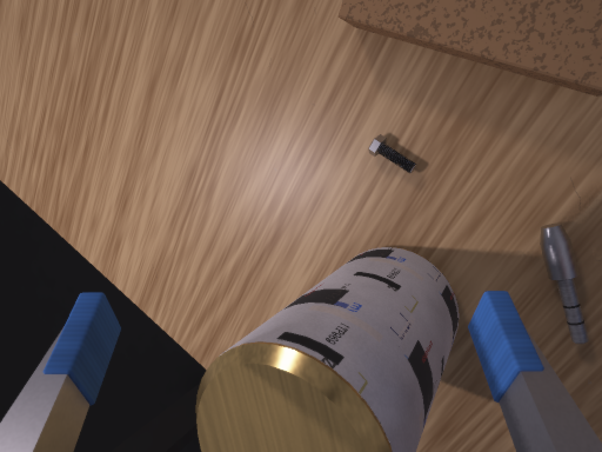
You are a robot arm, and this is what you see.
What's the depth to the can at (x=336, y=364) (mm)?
111 millimetres.

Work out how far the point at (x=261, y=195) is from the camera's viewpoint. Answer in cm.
24.9 centimetres.

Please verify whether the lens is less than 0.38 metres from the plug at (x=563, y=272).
Yes.

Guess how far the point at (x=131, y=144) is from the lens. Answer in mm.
291 millimetres.

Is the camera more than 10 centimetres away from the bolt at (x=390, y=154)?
Yes.

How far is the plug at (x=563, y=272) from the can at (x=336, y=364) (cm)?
11.8 centimetres.

